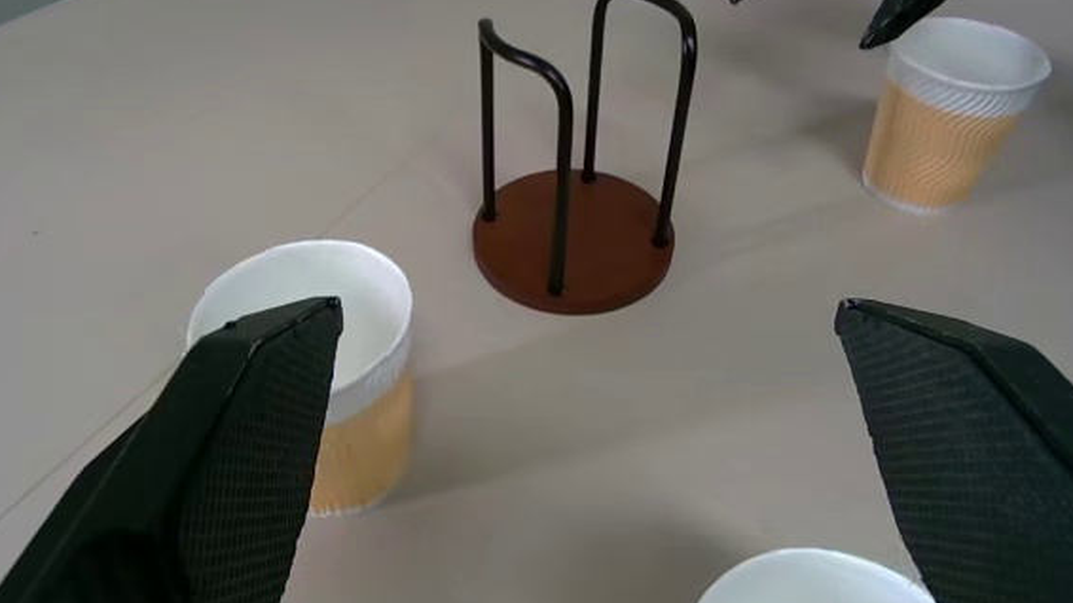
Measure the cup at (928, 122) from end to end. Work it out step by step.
Real size ≈ 10.1 cm
Opposite edges: (878, 198), (993, 27)
Size in the image = √((993 − 878)² + (198 − 27)²) = 206 px
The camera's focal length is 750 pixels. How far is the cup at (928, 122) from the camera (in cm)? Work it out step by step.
Distance = focal length × real size ÷ size in the image = 750 × 10.1 ÷ 206 = 36.8 cm
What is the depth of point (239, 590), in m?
0.070
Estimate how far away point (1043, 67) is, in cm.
34.6
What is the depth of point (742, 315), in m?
0.353
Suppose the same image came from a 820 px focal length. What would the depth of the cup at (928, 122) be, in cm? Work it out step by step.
Distance = focal length × real size ÷ size in the image = 820 × 10.1 ÷ 206 = 40.2 cm
